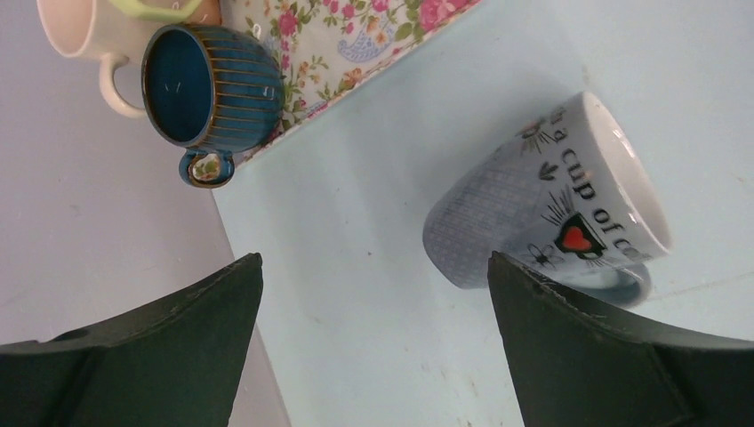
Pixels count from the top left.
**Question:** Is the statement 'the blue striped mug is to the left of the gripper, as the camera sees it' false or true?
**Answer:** true

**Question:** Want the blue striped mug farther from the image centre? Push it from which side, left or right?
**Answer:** right

